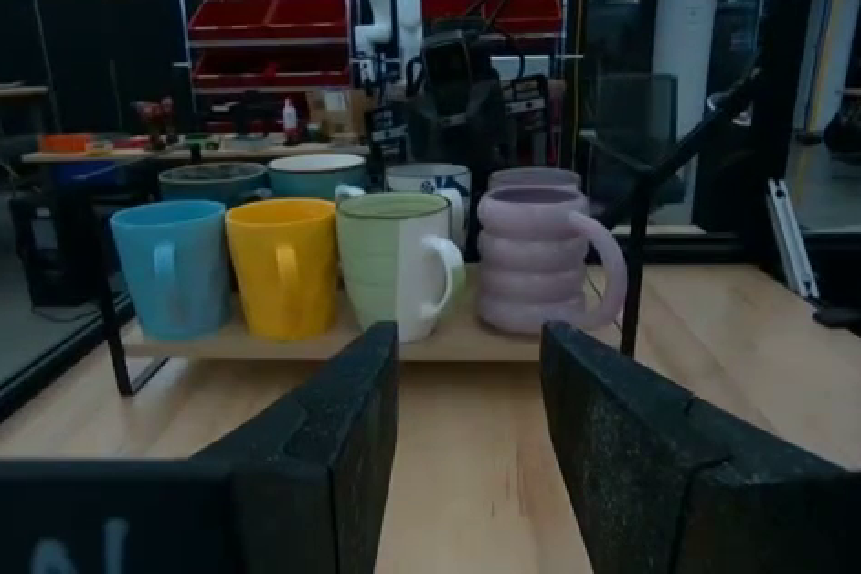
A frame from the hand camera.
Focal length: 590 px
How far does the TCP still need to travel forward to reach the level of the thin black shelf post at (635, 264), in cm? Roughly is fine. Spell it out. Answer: thirty centimetres
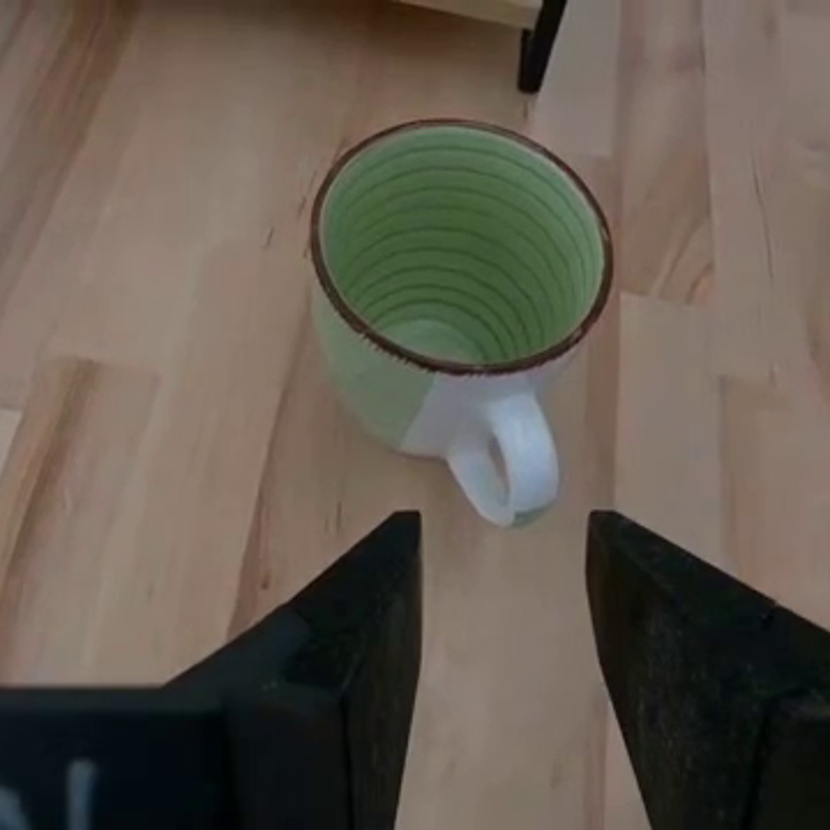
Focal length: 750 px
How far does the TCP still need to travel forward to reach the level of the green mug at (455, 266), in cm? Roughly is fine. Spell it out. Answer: eighteen centimetres
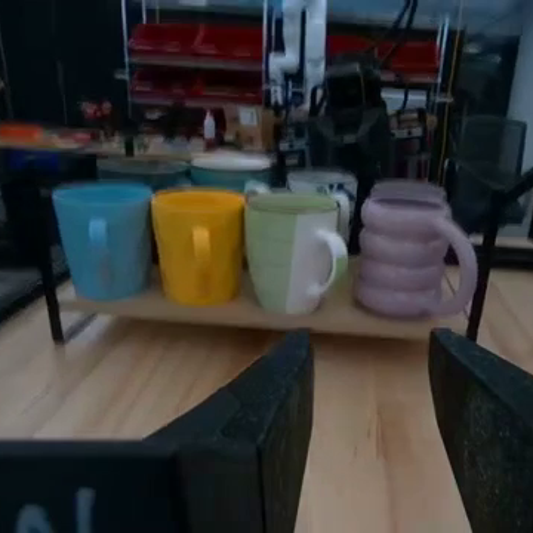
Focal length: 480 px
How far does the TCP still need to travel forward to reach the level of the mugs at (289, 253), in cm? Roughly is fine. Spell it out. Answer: thirty centimetres
